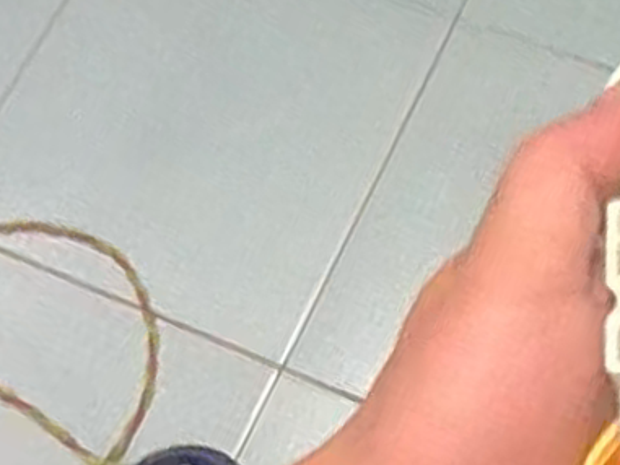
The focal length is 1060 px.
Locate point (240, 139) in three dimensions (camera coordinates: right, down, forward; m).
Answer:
(-0.066, -0.091, 1.071)

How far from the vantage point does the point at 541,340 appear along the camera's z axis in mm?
196

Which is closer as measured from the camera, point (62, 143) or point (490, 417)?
point (490, 417)

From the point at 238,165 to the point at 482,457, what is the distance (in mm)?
887

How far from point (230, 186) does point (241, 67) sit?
11.8cm

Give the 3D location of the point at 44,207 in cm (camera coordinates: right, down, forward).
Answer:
(-23.4, -2.3, 102.4)

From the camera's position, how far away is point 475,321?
0.665ft

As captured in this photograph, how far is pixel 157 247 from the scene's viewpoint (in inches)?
42.31

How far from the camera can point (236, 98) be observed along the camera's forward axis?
1058mm

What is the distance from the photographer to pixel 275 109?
1065 mm

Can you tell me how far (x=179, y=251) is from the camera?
1.08m

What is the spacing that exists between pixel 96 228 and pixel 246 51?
218 millimetres

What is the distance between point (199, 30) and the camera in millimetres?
1029

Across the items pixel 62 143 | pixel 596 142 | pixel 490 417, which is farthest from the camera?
pixel 62 143

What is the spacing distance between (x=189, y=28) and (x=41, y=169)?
0.604 ft

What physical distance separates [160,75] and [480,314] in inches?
34.01

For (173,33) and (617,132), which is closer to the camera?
(617,132)

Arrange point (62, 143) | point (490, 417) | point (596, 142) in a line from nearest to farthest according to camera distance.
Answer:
point (490, 417), point (596, 142), point (62, 143)

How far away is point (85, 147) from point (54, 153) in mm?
27

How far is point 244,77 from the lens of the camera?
1.05 meters

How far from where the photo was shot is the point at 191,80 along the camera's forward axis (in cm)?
104.5

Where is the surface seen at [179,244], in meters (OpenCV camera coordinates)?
(-0.124, 0.012, 1.082)
